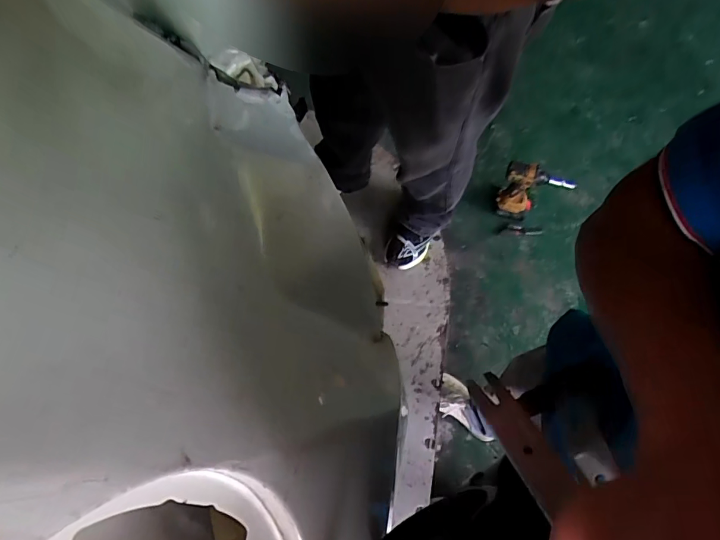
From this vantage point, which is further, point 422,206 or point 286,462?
point 422,206

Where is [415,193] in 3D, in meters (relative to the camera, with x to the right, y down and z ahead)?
(0.132, -0.177, 1.015)

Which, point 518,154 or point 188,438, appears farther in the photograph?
point 518,154

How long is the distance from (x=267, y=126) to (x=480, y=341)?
1248mm

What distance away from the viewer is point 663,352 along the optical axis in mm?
255

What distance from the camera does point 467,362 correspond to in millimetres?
1403

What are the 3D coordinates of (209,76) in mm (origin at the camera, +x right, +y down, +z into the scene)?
(-96, -125, 291)

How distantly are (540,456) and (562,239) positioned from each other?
56.46 inches

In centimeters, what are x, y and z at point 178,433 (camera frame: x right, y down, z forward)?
(-6.5, 5.9, 16.4)

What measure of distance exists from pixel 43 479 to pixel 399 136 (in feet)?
2.118

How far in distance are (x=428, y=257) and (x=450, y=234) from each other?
0.307 m

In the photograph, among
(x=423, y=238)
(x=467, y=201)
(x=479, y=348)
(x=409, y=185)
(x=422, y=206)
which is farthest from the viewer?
(x=467, y=201)

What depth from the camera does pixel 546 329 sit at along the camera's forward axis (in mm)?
1405

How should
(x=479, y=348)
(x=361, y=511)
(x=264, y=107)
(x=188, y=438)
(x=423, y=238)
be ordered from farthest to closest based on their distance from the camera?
(x=479, y=348), (x=423, y=238), (x=264, y=107), (x=361, y=511), (x=188, y=438)

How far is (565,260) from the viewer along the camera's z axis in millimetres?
1473

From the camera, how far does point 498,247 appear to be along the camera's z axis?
1502mm

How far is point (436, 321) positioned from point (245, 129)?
99.6cm

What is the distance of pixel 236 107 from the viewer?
300 millimetres

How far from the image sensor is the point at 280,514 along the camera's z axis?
0.669 ft

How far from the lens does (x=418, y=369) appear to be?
3.808ft

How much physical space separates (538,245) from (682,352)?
132.1cm

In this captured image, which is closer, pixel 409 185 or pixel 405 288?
pixel 409 185

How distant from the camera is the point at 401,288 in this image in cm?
131.0
